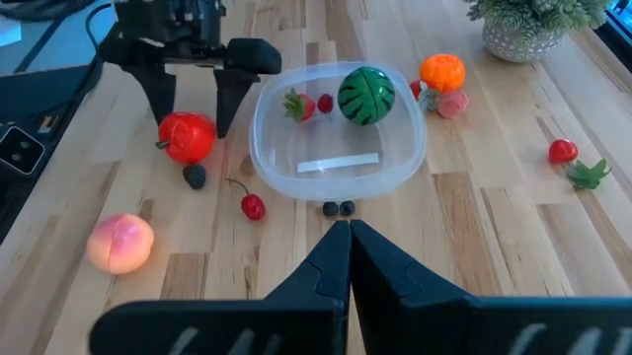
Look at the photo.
[request] how wide the green striped melon ball is? Give it in cm. Leave out the unit.
[reply] 6.1
[request] Please tell me the depth of the green leaf as seen from the camera. Give it in cm. Leave out the unit.
[reply] 31.6
[request] Estimate depth: the strawberry. Give it in cm. Leave out the unit.
[reply] 37.9
[request] Using depth, how far is the blackberry at column 196, row 177 from the green striped melon ball at column 367, row 96? Give it in cm. Leave out the unit.
[reply] 20.0
[request] How far does the camera sit from the blackberry? Give it in cm. Leave out the unit.
[reply] 34.1
